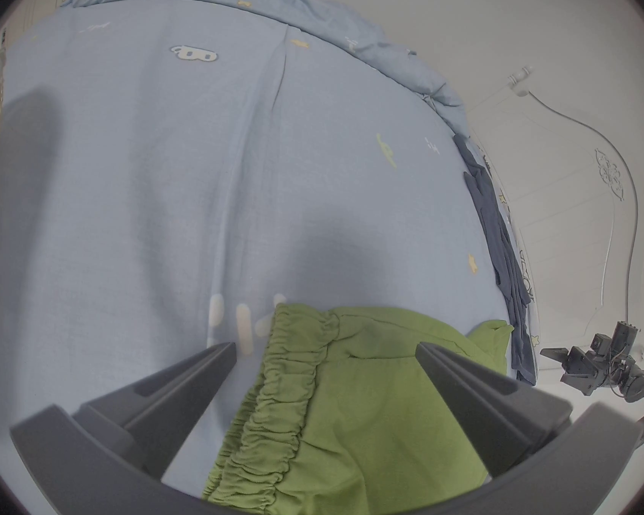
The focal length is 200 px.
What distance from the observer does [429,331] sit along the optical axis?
135mm

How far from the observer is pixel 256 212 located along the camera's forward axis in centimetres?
11.0

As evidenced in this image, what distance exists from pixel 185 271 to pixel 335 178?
4.91 inches

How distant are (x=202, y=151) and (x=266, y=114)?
0.067 meters

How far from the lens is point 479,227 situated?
34.7cm

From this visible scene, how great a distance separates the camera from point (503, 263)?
0.370m

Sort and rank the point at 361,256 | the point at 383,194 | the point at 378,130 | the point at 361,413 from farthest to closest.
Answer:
the point at 378,130
the point at 383,194
the point at 361,256
the point at 361,413

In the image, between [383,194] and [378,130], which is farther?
[378,130]

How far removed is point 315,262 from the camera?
0.121 meters

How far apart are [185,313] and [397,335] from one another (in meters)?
0.120

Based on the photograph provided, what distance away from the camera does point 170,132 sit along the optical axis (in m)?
0.092

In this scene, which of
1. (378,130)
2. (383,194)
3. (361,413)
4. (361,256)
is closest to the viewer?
(361,413)

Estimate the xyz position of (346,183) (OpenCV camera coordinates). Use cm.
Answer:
(2.0, -6.1, 15.6)

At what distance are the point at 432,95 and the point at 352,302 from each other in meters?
0.776

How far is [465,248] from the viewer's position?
0.264 m

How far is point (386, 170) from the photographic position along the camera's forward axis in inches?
7.76

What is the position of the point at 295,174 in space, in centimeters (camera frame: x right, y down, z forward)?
(-1.9, -5.9, 13.2)

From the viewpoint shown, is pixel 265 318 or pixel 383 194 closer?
pixel 265 318

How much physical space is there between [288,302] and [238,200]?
0.065 m

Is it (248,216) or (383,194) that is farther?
(383,194)

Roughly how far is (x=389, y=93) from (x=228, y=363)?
1.598 feet

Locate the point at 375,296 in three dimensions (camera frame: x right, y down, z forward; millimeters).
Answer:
(39, 28, 139)

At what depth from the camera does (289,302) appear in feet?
0.347
